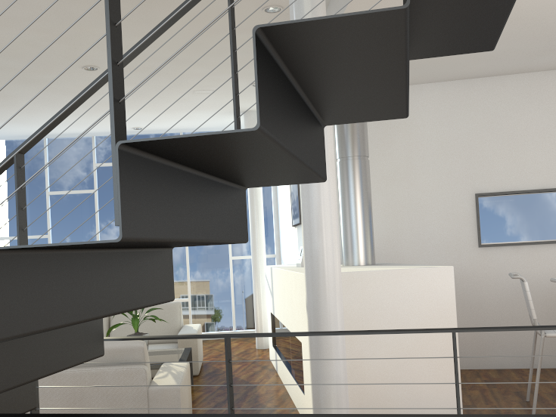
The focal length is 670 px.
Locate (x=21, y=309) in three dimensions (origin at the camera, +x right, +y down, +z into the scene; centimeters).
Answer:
(-48, 19, 123)

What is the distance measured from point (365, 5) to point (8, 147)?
5.43 m

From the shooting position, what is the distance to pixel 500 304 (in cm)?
506

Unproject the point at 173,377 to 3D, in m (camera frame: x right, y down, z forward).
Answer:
(-0.54, 0.87, 3.40)

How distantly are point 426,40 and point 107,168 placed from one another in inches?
250

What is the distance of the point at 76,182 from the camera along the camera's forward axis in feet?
25.1

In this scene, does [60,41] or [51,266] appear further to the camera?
[60,41]

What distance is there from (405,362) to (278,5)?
84.7 inches

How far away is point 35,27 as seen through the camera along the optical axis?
406 centimetres

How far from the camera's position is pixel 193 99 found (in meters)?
6.17

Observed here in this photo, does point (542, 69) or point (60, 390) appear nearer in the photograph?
point (60, 390)

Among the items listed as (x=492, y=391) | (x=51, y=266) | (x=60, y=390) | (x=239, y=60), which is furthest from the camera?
(x=239, y=60)

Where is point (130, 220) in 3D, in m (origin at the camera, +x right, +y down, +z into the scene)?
(-0.26, 0.02, 1.16)

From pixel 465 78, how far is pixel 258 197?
242 cm

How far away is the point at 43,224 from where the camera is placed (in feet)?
24.8

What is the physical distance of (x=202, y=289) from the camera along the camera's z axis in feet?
25.2

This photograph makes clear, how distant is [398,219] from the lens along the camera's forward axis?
5.24 metres

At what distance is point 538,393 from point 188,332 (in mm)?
2634

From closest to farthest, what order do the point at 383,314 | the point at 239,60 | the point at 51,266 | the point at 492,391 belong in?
the point at 51,266 → the point at 383,314 → the point at 492,391 → the point at 239,60

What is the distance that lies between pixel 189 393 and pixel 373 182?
235cm

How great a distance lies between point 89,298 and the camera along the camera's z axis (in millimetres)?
1503

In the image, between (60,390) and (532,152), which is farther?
(532,152)

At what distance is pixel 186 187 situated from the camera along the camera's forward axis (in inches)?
58.0
